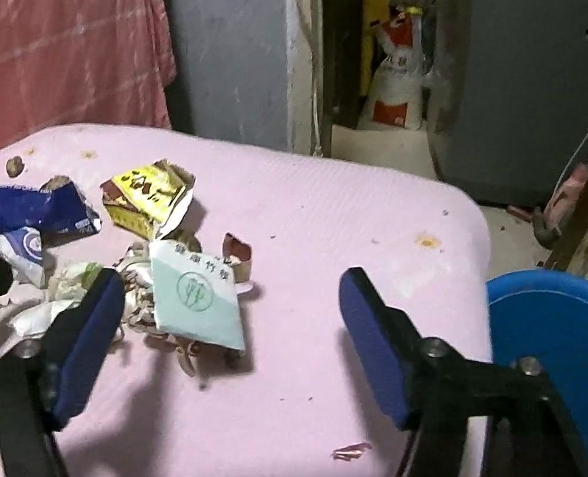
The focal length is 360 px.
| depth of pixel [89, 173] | 26 centimeters |
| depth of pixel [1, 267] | 12 centimeters |
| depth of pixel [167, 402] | 13 centimeters |
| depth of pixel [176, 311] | 11 centimeters |
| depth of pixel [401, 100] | 140 centimeters |
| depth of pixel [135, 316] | 14 centimeters |
